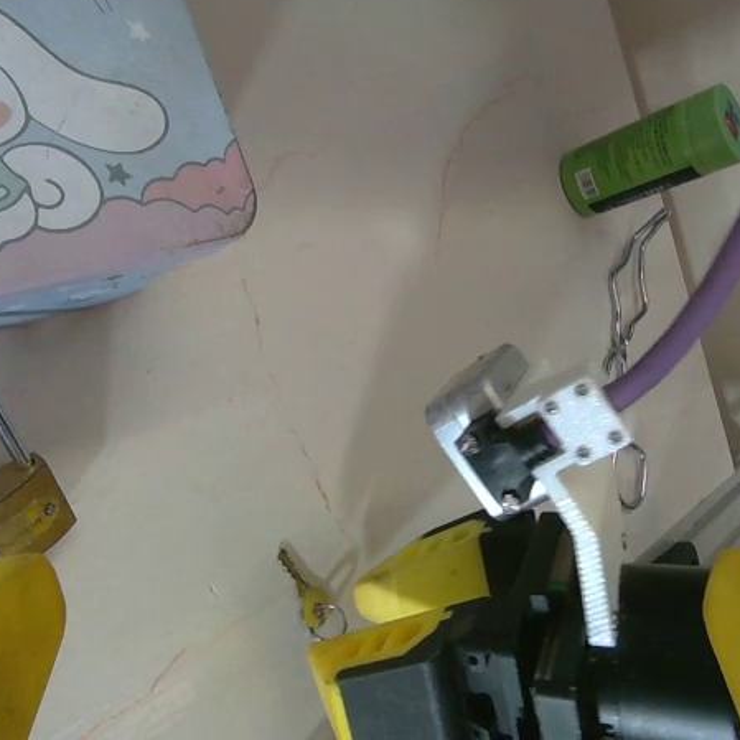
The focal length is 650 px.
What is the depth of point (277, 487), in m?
0.256
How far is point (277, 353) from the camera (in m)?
0.268
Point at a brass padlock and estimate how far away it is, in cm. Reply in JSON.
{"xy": [14, 510], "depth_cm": 17.7}
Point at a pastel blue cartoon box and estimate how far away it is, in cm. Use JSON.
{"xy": [43, 155], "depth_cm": 14.7}
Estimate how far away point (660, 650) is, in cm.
16.8
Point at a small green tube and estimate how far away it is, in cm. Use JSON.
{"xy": [694, 137], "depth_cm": 38.6}
